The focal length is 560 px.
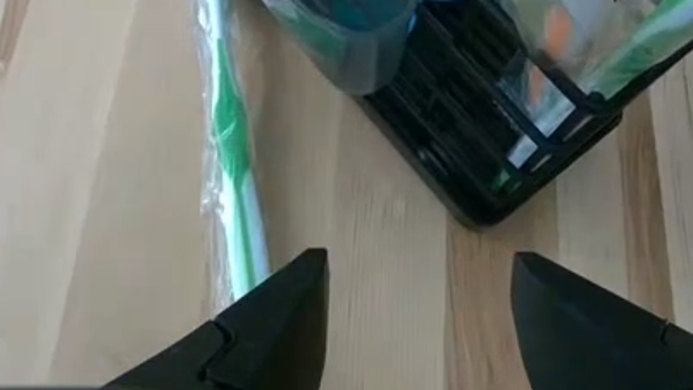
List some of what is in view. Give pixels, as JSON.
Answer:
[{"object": "clear sleeve", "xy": [224, 132]}]

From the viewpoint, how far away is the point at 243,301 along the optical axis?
8.3 centimetres

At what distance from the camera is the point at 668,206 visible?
222 mm

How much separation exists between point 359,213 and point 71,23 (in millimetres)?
147

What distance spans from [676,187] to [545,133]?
4.62 inches

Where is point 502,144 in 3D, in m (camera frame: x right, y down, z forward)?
(0.047, -0.015, 0.167)

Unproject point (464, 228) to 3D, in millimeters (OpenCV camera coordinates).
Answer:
(46, 13, 217)

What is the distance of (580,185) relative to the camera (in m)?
0.224

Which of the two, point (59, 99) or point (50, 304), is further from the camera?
point (59, 99)

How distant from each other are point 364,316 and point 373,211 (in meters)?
0.040

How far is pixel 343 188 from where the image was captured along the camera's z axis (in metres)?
0.220

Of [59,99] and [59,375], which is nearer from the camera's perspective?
[59,375]

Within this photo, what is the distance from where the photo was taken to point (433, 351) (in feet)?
0.662

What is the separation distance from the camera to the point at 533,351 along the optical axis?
93mm

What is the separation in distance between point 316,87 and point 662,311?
163 millimetres

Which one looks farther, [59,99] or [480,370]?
[59,99]

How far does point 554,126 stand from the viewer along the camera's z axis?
5.52 inches

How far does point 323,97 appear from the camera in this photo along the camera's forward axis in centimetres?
23.3
